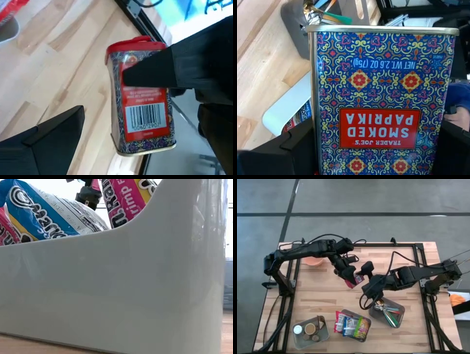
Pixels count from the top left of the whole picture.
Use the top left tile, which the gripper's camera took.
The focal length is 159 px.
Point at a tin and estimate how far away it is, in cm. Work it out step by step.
Position in the image: (143, 99)
Edges: (111, 98), (168, 92)
Span in pixels = sqrt((168 - 111)^2 + (98 - 92)^2) = 57 px
Physical span: about 4.2 cm
Depth = focal length * physical span / span in pixels = 159 * 4.2 / 57 = 11.7 cm
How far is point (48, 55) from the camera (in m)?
0.358
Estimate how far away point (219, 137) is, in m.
0.092
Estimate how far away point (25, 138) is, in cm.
6.3
